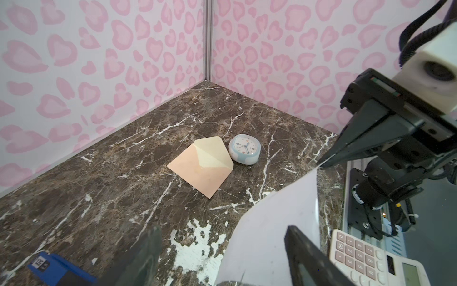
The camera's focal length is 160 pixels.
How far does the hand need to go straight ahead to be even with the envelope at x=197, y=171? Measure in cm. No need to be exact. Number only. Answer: 32
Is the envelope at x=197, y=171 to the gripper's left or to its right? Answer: left
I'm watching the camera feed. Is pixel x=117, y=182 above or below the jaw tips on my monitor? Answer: above
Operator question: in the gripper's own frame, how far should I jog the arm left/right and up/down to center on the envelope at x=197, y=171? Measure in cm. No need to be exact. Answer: left 7 / down 19
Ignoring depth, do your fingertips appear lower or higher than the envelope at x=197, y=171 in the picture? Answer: lower
